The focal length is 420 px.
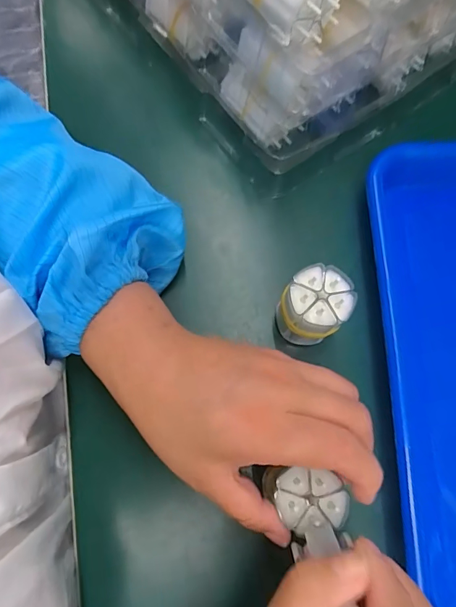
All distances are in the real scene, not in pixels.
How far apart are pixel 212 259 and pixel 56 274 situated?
5.15 inches

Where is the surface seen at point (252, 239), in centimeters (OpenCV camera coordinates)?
(1.7, -4.7, 32.3)

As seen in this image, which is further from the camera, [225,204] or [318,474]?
[225,204]

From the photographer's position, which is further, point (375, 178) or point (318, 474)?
point (375, 178)

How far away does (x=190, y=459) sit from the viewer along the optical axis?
0.688 ft

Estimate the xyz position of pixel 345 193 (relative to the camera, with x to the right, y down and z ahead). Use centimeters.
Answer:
(9.1, -8.6, 34.6)

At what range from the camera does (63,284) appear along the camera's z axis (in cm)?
22.6

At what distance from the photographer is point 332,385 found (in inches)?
8.72

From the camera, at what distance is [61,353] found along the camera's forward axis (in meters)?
0.251

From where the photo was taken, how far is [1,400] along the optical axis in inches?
7.28

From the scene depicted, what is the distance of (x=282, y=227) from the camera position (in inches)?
12.93

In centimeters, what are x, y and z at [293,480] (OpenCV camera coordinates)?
(3.5, 9.7, 22.6)

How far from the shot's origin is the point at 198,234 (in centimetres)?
33.4

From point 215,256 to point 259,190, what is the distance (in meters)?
0.061

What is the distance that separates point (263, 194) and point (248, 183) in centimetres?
1.5

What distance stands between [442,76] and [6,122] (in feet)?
1.088

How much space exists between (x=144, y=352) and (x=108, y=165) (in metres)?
0.137

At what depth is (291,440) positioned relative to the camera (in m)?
0.190

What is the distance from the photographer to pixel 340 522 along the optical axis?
0.217m

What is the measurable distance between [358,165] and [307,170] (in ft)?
0.144
